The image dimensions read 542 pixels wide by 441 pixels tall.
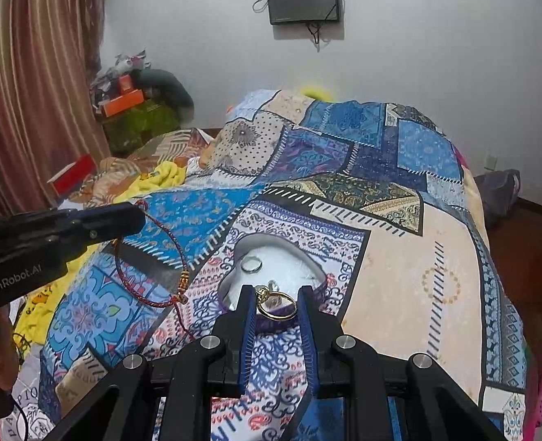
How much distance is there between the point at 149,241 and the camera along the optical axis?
1.048ft

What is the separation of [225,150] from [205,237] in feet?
1.467

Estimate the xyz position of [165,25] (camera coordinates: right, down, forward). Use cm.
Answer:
(-77.2, -145.1, 133.8)

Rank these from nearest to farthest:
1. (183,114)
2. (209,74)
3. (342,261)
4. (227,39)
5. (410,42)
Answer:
(342,261) → (410,42) → (227,39) → (209,74) → (183,114)

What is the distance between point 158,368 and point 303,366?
0.146 m

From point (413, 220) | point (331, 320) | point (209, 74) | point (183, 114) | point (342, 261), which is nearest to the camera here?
point (331, 320)

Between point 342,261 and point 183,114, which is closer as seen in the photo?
point 342,261

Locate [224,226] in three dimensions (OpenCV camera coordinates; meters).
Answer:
(-0.062, 0.008, 0.329)

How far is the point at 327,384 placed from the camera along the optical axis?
0.202ft

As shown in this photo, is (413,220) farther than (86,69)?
No

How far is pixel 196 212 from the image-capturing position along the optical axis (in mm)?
379

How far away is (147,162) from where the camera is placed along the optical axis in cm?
107.1

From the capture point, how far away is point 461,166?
1.845 feet

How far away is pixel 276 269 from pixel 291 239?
7.0 cm

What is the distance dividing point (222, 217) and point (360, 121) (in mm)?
599

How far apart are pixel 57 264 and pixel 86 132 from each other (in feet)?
6.580

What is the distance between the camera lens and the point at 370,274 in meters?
0.264

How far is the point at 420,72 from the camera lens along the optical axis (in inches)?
41.87

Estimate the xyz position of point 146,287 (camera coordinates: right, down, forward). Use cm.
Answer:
(-14.4, 7.5, 26.0)

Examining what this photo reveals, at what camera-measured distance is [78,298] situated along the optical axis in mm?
246

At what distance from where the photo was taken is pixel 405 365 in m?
0.064

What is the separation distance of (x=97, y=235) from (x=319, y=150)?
595mm

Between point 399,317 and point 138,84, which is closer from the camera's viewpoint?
point 399,317
